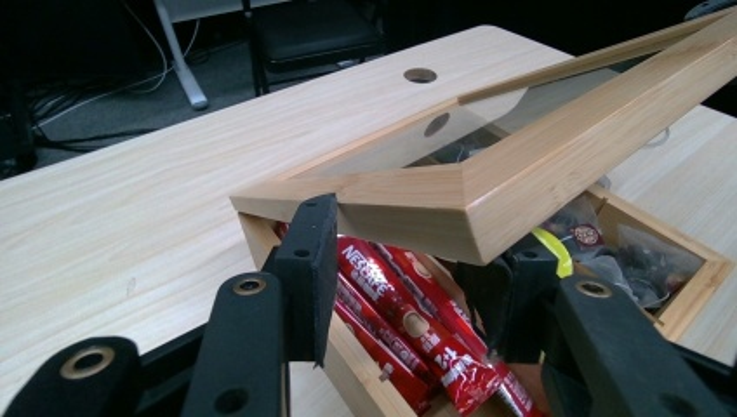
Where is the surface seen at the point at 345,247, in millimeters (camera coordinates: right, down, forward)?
(-15, 24, 234)

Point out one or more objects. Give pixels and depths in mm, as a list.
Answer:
- lid (487, 200): 74 mm

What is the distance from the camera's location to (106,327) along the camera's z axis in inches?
11.05

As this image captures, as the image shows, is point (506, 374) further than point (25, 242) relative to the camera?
No

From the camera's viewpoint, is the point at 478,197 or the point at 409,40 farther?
the point at 409,40

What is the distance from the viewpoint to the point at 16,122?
53.09 inches

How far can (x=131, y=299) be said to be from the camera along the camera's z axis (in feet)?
0.974

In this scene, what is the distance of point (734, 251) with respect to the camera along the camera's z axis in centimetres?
33.2

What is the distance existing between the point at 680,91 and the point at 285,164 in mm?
353

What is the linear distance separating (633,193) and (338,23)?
3.641 ft

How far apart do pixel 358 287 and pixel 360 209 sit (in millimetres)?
128

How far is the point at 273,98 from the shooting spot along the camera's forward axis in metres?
0.517

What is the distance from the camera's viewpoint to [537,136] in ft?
0.317

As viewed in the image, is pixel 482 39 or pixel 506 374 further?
pixel 482 39

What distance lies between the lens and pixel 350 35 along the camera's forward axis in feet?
3.857

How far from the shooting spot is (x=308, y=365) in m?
0.262

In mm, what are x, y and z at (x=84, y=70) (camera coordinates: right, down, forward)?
(-1216, -592, 1599)

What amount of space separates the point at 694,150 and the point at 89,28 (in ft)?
6.189
